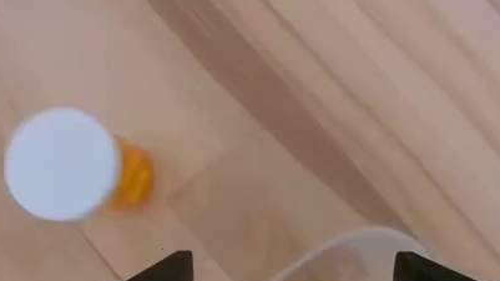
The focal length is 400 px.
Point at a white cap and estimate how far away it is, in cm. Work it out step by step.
Location: (61, 150)
Edges: (20, 125), (100, 204)
Size in pixels = sqrt((100 - 20)^2 + (204 - 125)^2) = 112 px
True size ≈ 4.5 cm
Depth = focal length * true size / size in pixels = 400 * 4.5 / 112 = 16.1 cm
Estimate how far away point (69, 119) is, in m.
0.158
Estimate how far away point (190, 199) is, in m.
0.224
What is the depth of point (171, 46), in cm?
22.6
